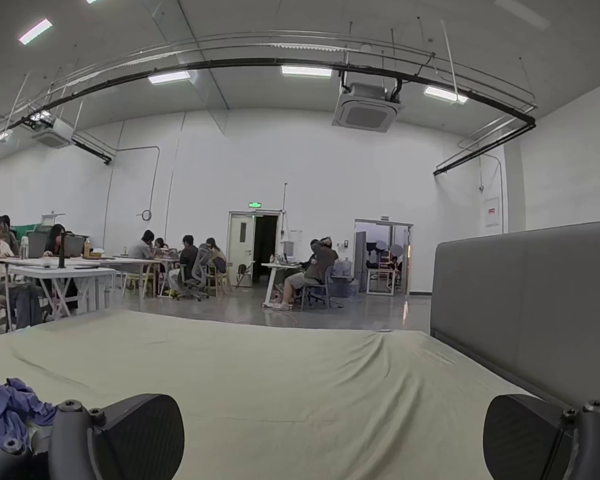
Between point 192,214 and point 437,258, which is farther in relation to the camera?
point 192,214

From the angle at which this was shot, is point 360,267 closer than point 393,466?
No

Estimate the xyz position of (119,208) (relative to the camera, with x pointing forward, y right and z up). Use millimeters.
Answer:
(7384, -5786, 1136)

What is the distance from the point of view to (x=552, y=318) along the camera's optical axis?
488 mm

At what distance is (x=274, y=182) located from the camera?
24.445ft

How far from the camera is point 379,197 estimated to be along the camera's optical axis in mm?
7377

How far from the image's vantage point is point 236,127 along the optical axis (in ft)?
24.866

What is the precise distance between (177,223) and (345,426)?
25.814 feet

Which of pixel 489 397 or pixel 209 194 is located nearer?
pixel 489 397

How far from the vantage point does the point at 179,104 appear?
7.165 m

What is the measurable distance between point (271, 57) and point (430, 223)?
6168 millimetres

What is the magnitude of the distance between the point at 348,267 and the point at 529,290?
6.381 meters

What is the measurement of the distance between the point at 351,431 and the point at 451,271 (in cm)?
97.0

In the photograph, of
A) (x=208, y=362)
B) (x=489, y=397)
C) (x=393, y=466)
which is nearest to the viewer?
(x=393, y=466)

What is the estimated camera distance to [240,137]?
7.553 metres

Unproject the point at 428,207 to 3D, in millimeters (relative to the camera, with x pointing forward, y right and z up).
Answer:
(7323, 3794, 1034)

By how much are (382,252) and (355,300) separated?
205.0 cm

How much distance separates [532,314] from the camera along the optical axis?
57.7cm

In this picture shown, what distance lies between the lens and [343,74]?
3.702m

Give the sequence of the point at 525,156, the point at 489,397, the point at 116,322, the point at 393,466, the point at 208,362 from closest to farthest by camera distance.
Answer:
the point at 393,466
the point at 489,397
the point at 208,362
the point at 116,322
the point at 525,156

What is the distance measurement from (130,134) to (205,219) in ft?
14.150

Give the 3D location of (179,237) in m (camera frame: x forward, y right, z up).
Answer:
(7.350, -3.500, 0.136)

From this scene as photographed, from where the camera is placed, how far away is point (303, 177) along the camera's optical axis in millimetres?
7451
